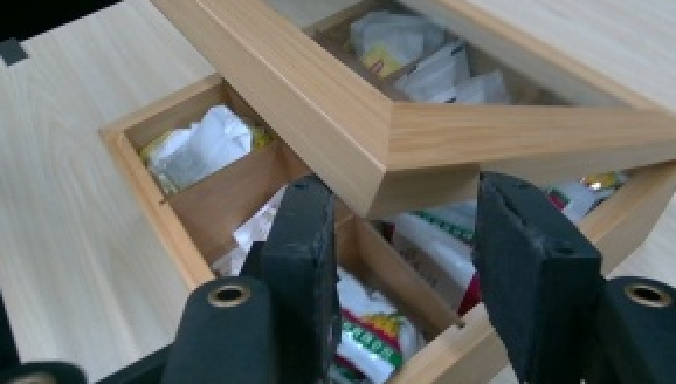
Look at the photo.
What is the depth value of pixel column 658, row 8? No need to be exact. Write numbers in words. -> seventeen inches
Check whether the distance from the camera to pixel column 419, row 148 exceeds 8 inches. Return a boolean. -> false
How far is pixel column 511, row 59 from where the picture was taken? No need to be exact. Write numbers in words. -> eleven inches
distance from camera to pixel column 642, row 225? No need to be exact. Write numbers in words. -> ten inches
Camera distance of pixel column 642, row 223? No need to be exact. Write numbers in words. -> ten inches
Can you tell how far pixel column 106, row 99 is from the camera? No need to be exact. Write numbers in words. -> seventeen inches
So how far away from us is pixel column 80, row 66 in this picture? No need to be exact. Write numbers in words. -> nineteen inches
